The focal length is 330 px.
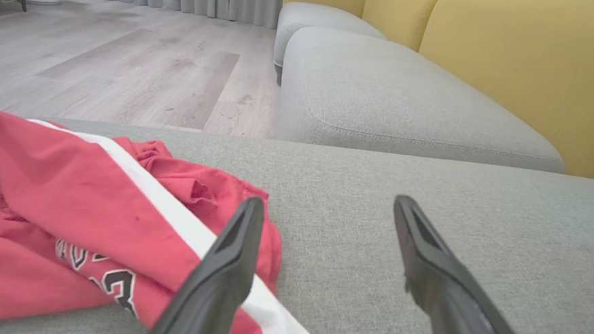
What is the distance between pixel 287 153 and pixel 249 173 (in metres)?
0.068

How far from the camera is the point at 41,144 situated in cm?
20.3

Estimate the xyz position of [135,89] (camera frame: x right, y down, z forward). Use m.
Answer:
(-0.658, -0.316, 1.430)

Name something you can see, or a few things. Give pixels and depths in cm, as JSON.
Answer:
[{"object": "flat grey fabric cushion", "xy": [503, 248], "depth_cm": 24.6}, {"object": "pale wooden floor", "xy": [129, 56], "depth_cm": 180.4}]

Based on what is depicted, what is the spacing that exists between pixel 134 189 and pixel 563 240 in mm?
335

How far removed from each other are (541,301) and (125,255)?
250mm

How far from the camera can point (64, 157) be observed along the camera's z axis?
0.193 m

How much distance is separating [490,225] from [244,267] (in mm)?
264

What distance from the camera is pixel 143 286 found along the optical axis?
0.485 ft

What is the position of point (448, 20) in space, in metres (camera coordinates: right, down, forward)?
(0.605, -0.584, 1.285)

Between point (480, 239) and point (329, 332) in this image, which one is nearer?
point (329, 332)

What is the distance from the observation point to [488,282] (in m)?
0.212

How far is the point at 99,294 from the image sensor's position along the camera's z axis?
0.531ft

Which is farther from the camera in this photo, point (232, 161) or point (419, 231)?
point (232, 161)

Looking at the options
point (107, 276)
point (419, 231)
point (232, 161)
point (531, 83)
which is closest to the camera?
point (419, 231)

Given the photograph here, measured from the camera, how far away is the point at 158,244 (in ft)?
0.520

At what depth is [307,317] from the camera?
0.579ft

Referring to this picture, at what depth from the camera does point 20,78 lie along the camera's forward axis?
4.425 feet
